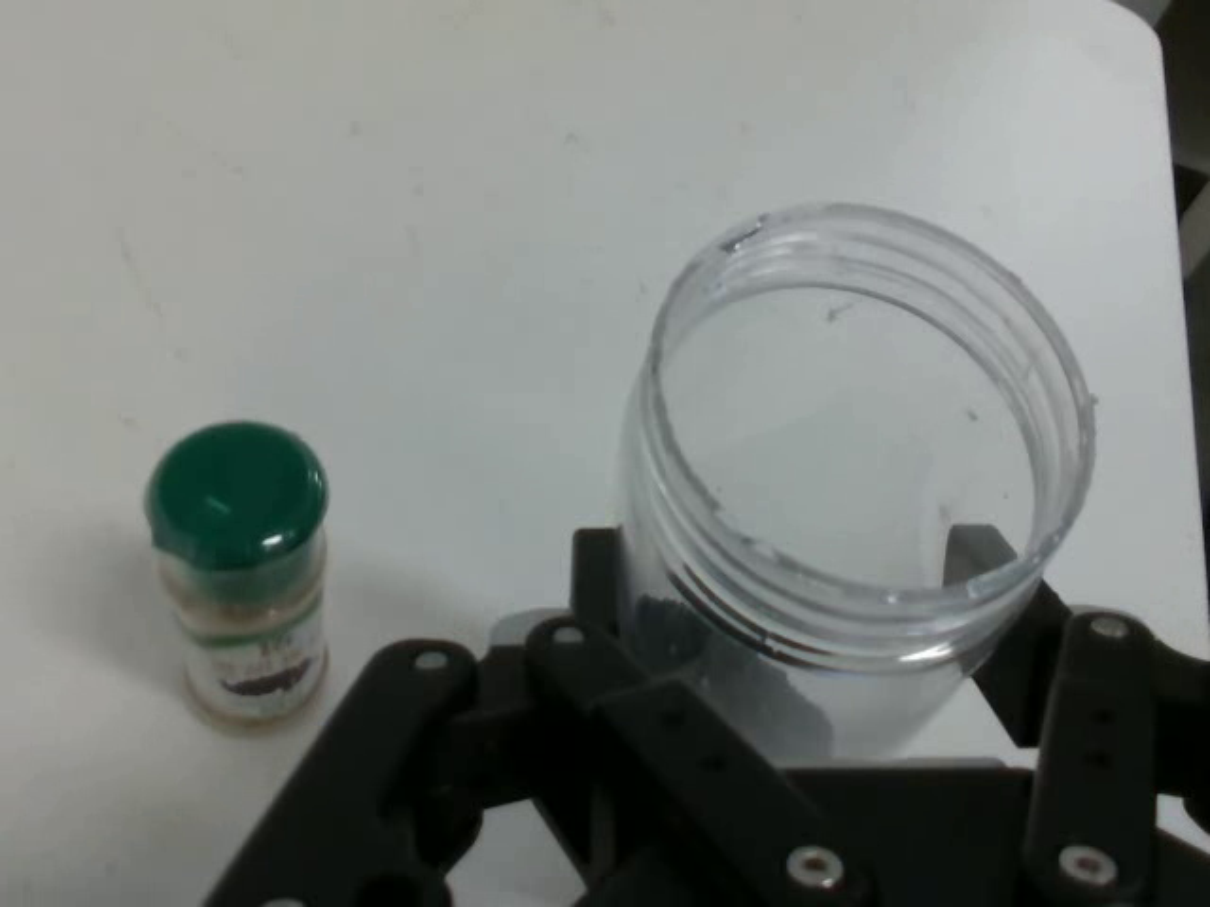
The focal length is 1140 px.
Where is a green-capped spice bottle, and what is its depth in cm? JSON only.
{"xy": [241, 575], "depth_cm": 24.4}
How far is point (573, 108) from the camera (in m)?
0.484
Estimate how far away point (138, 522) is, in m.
0.351
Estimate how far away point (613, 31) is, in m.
0.515
